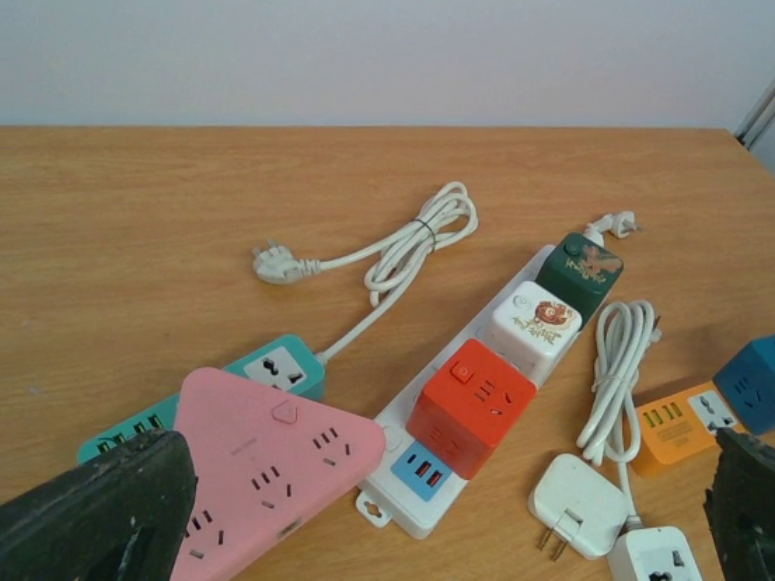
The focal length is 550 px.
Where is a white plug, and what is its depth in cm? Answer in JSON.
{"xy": [580, 507], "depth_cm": 39.6}
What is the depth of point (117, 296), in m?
0.442
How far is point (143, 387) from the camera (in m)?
0.399
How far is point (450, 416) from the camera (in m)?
0.343
